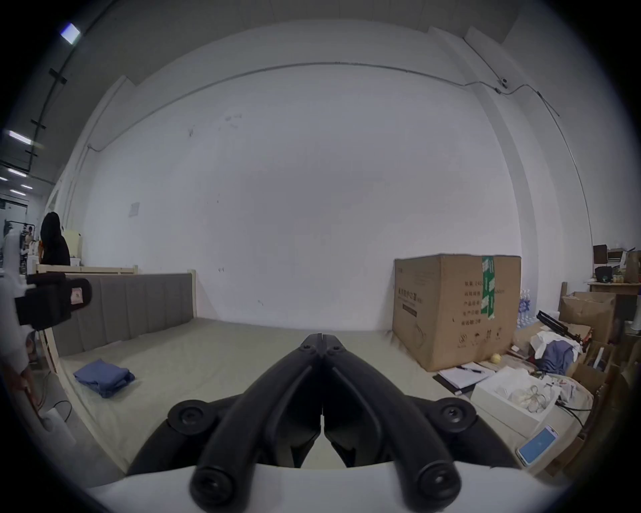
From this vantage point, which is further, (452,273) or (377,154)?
(377,154)

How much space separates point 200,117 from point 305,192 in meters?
1.64

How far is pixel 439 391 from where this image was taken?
1.516 ft

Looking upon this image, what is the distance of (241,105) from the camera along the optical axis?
1.43 m

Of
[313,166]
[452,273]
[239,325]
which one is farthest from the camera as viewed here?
[313,166]

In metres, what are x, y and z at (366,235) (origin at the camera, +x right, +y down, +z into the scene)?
(0.319, -0.147, 1.287)

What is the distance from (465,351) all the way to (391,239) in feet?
2.85

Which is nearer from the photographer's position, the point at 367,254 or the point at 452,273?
the point at 452,273

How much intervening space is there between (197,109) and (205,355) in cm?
249.2

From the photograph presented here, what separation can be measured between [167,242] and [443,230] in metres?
2.36

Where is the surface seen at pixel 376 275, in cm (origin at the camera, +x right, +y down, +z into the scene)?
(38.4, 13.0, 126.8)

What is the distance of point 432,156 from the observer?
4.230ft

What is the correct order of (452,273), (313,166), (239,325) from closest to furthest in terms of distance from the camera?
1. (452,273)
2. (239,325)
3. (313,166)

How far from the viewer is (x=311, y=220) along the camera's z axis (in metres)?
1.31

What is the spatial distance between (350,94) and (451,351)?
2.11m

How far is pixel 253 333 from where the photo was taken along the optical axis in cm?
110.3

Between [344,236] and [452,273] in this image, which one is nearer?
[452,273]

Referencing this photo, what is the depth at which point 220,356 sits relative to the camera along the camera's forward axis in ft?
2.39

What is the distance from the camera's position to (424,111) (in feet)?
4.33

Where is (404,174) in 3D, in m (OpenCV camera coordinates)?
(0.653, -0.642, 1.295)

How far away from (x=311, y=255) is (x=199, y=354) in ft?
3.00

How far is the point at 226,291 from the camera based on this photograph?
1.32 meters

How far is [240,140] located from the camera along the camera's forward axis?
1.40 metres
